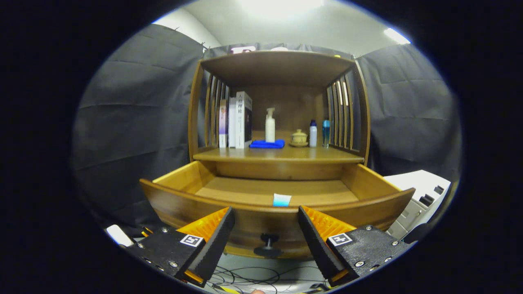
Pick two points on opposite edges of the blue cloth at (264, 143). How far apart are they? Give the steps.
Actual span ≈ 14.1 cm
Opposite edges: (251, 143), (284, 143)
Span in the image = 284 − 251 = 33 px
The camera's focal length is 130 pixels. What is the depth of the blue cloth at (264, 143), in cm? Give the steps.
Distance from the camera = focal length × actual span ÷ span in the image = 130 × 14.1 ÷ 33 = 55.5 cm
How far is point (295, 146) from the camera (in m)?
0.587
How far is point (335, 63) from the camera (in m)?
0.324
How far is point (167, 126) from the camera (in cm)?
76.9
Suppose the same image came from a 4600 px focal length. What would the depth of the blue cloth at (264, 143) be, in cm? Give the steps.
Distance from the camera = focal length × actual span ÷ span in the image = 4600 × 14.1 ÷ 33 = 1965.5 cm
